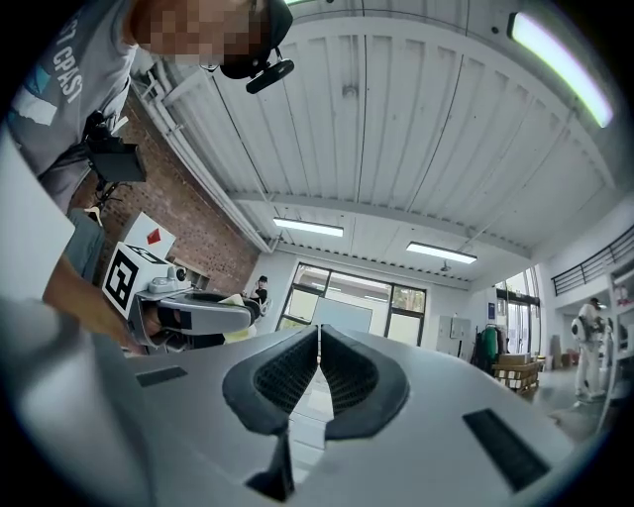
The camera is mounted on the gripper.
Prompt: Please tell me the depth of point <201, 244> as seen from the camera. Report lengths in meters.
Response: About 2.282 m

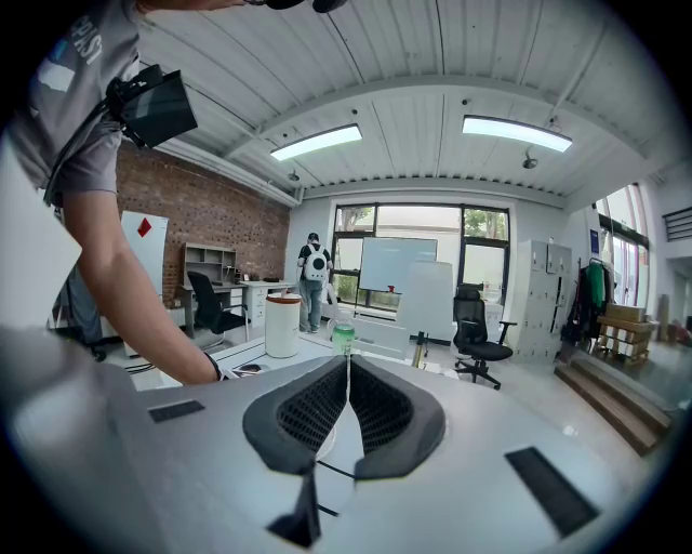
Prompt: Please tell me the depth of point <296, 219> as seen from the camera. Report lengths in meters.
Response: About 3.673 m

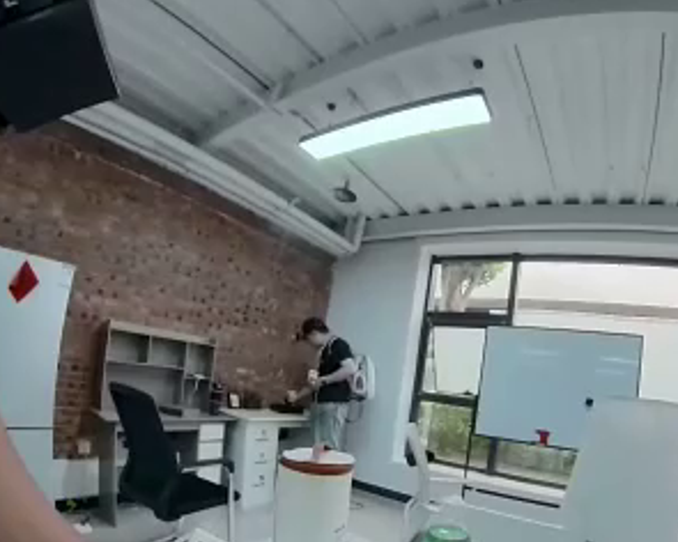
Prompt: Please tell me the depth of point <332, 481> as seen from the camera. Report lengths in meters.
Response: About 0.481 m

